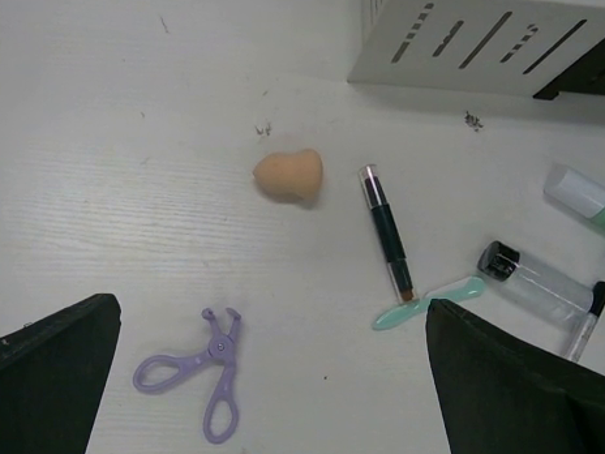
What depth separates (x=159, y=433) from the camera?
1.196ft

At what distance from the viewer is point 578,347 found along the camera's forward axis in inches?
17.10

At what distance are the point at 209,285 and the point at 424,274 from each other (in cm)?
18.1

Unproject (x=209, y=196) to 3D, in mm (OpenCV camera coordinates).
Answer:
(-77, -25, 420)

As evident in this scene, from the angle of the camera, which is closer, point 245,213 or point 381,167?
point 245,213

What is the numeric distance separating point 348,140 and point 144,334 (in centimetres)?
23.8

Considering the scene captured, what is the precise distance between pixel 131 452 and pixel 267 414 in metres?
0.103

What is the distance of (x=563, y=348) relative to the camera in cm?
43.8

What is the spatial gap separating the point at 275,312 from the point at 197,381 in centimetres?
8.0

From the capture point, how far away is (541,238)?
1.522ft

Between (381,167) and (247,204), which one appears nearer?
(247,204)

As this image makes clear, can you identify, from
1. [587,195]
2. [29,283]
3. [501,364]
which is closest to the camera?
[501,364]

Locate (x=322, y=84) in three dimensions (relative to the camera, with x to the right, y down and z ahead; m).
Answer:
(0.018, -0.129, 0.468)

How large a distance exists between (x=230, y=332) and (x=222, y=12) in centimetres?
28.8

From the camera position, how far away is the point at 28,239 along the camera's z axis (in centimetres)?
38.6

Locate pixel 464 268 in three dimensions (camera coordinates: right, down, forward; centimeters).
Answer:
(14.0, 3.6, 44.3)

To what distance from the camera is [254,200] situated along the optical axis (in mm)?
426

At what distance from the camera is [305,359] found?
0.398 m

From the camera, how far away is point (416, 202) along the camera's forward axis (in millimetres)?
452

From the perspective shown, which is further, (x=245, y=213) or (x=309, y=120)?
(x=309, y=120)

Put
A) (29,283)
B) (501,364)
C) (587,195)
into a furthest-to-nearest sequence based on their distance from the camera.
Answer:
(587,195)
(29,283)
(501,364)

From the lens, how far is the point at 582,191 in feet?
1.484

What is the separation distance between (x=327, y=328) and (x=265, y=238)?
0.292 feet
